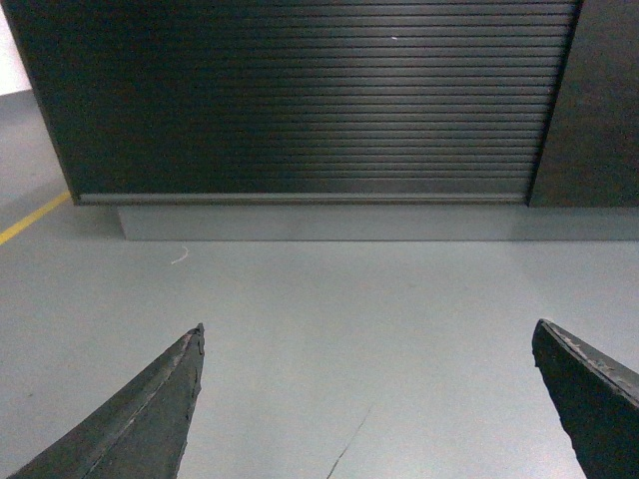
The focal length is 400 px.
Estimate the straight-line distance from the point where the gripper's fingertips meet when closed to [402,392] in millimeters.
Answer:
759

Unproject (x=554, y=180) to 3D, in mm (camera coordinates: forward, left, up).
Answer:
(1118, -632, 188)

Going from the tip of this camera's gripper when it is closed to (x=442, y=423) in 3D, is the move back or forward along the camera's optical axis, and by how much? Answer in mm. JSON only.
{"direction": "forward", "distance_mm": 638}

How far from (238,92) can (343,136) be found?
0.30 metres

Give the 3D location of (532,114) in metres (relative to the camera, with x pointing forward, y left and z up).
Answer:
(1.045, -0.534, 0.349)

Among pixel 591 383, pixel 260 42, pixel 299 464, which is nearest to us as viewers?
pixel 591 383

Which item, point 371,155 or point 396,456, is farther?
point 371,155

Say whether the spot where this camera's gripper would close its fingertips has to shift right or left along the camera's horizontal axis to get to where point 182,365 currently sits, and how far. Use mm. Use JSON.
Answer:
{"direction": "left", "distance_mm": 40}

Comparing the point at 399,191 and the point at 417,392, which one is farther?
the point at 399,191

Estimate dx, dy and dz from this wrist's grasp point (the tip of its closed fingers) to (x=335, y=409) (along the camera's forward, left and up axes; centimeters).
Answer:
(66.5, -0.6, -28.9)

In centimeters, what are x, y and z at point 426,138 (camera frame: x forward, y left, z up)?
(108.2, -26.6, 29.5)

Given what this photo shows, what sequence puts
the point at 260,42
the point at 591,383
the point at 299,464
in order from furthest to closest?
the point at 260,42 > the point at 299,464 > the point at 591,383

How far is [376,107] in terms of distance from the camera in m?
1.05

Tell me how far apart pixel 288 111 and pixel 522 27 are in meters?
0.60

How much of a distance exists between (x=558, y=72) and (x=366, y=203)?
1.913 ft

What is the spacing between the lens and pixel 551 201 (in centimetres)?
114.8

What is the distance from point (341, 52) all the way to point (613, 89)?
68.6 cm

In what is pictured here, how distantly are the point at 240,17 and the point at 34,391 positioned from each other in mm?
940

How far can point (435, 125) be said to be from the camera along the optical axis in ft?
3.50

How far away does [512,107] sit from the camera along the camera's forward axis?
40.90 inches

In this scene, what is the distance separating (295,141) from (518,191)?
2.134 ft

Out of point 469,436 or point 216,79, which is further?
point 216,79

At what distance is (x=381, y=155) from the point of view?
1.11 metres

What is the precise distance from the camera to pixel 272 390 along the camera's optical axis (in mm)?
804

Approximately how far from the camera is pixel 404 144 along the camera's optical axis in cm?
109.3

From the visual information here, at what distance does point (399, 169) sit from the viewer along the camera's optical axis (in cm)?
112.6

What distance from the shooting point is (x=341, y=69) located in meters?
1.01
